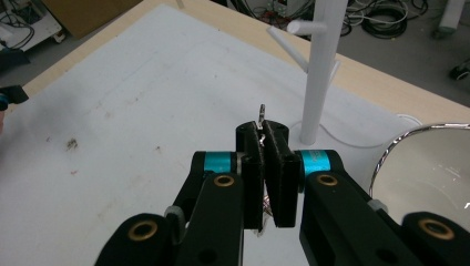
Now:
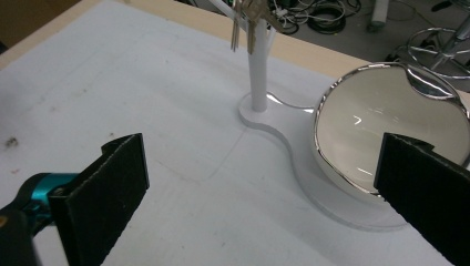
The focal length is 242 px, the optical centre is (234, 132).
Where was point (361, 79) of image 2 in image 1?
[434, 136]
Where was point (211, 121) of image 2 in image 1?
hidden
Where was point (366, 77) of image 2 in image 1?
[440, 134]
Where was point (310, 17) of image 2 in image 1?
[366, 18]
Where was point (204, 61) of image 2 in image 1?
[253, 79]
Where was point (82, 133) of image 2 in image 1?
[132, 143]
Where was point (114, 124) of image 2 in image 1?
[161, 138]
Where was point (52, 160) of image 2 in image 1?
[104, 166]
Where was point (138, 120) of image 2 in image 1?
[183, 136]
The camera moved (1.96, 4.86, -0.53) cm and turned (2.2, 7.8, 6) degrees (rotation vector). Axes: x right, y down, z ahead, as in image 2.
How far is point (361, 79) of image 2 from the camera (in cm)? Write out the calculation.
Match in image 1: (434, 136)
Lens distortion: small
With the camera's turn undone = (434, 136) rotated by (-2.2, -7.8, -6) degrees = (384, 127)
Disparity in y = 127 − 79 = 48 px
Pixels from centre = 127 − 132 = -5 px
Depth = (focal length × move down − pixels from centre × move ahead) / disparity = (242 × 4.86 − (-5) × (-0.53)) / 48 = (1176.12 − 2.65) / 48 = 1173.47 / 48 = 24.4 cm
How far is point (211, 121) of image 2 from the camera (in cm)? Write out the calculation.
Match in image 1: hidden, so can't triangulate
Depth ≈ 34.5 cm
